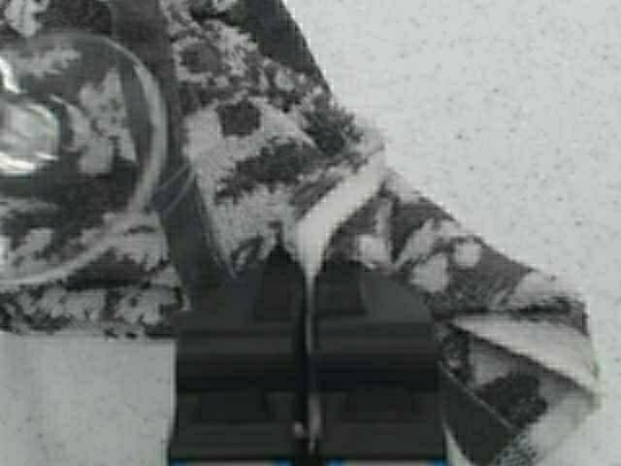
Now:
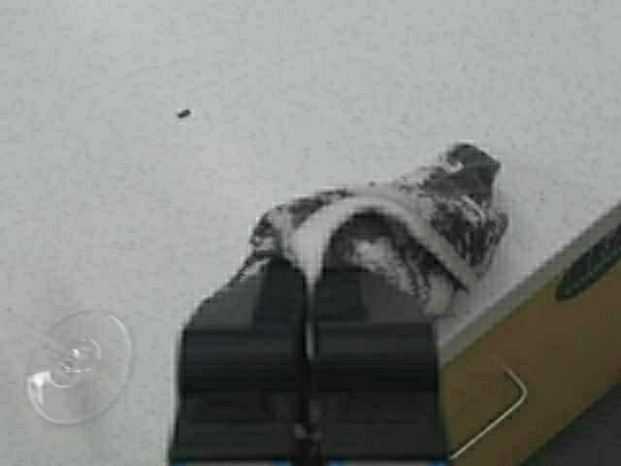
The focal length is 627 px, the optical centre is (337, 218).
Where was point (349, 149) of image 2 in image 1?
out of view
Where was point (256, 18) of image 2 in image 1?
out of view
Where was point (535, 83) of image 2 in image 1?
out of view
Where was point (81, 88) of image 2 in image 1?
out of view
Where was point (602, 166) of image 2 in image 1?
out of view
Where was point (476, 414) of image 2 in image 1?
out of view
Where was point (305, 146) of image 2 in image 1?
out of view
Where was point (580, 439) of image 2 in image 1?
out of view
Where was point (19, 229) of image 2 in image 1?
out of view
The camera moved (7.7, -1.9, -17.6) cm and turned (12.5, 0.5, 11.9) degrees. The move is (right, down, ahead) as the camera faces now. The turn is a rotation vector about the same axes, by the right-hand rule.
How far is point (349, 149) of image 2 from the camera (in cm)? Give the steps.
Same point in image 1: out of view, so can't triangulate
Estimated depth ≈ 39.9 cm
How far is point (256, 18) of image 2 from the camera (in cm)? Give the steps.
Same point in image 1: out of view, so can't triangulate
Estimated depth ≈ 48.8 cm
